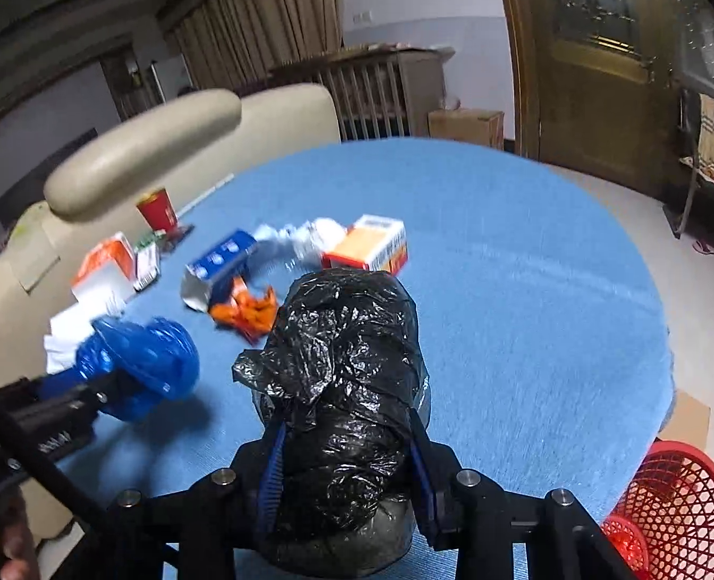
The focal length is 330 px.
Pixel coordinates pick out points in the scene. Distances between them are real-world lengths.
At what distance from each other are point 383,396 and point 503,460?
122mm

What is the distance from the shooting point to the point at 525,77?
1707mm

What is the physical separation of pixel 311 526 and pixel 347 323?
76 mm

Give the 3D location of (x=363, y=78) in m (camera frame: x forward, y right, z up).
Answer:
(1.802, 0.062, 1.385)

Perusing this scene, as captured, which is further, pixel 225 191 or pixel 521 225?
pixel 225 191

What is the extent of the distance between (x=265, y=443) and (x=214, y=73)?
4496 millimetres

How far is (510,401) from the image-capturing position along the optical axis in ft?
0.652

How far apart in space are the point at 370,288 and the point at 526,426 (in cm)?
14.4

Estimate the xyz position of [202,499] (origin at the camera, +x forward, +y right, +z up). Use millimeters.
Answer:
(59, -37, -49)

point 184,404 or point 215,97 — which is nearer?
point 184,404

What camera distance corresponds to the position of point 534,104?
71.45 inches

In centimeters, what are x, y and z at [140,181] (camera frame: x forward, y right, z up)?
(57.4, -46.8, 25.4)

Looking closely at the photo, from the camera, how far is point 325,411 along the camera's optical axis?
10.4 centimetres

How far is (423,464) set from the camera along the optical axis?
8.0cm

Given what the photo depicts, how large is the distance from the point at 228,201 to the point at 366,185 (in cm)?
28.1

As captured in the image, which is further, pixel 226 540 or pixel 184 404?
pixel 184 404

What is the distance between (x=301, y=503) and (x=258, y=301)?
0.233 meters

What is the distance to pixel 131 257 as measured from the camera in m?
0.446

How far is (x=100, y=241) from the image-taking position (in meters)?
0.530

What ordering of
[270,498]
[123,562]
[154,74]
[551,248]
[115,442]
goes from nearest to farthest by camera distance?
[123,562] < [270,498] < [115,442] < [551,248] < [154,74]

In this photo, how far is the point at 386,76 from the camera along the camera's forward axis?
5.639 feet

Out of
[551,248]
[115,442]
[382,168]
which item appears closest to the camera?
[115,442]

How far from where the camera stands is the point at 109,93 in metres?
2.524
